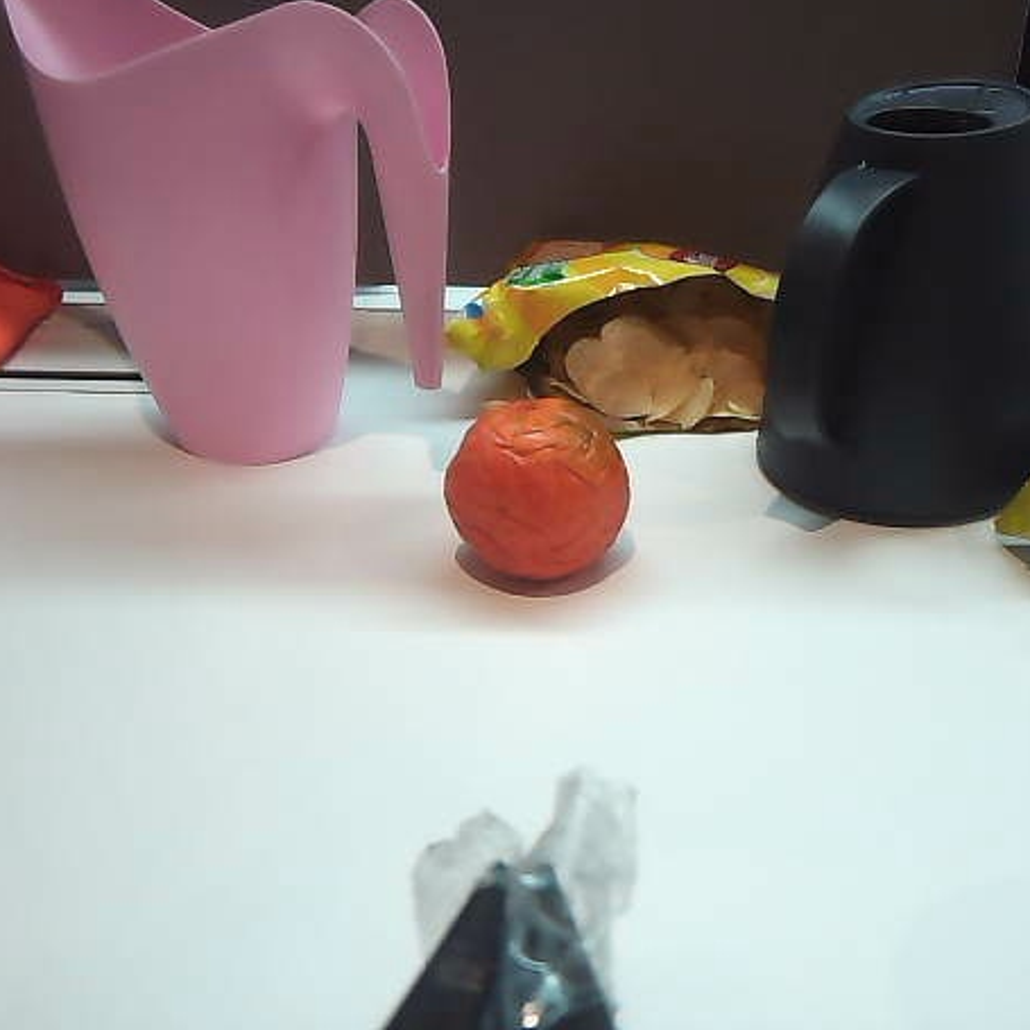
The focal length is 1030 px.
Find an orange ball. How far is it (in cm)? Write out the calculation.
Position in the image: (537, 481)
Endpoints: (444, 488), (628, 488)
Size in the image = 628 - 444 = 184 px
Physical size ~ 7.2 cm
Distance = focal length * physical size / size in the image = 1030 * 7.2 / 184 = 40.3 cm
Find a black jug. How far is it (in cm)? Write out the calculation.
Position in the image: (913, 327)
Endpoints: (892, 524), (943, 81)
Size in the image = sqrt((943 - 892)**2 + (524 - 81)**2) = 446 px
Physical size ~ 19.8 cm
Distance = focal length * physical size / size in the image = 1030 * 19.8 / 446 = 45.7 cm
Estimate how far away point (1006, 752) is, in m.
0.333
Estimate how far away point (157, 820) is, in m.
0.309
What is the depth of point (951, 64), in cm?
62.4
